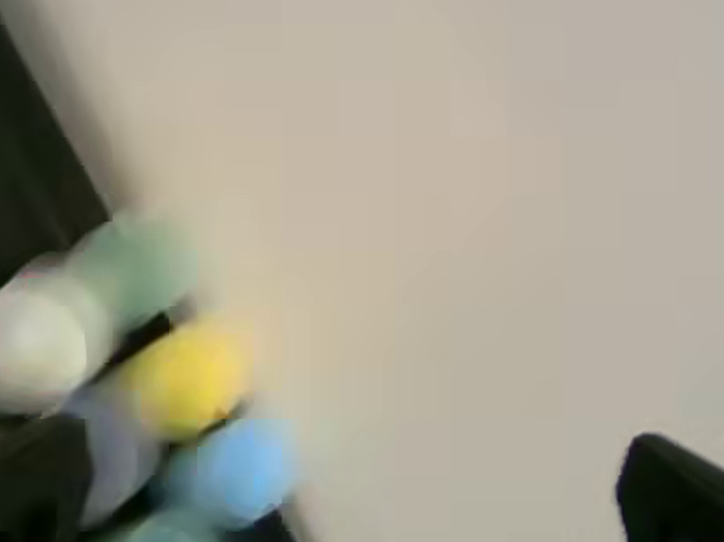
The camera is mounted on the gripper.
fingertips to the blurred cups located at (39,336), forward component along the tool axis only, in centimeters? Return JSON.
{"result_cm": 22.1}
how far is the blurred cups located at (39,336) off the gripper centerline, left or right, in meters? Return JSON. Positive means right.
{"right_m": -0.194}
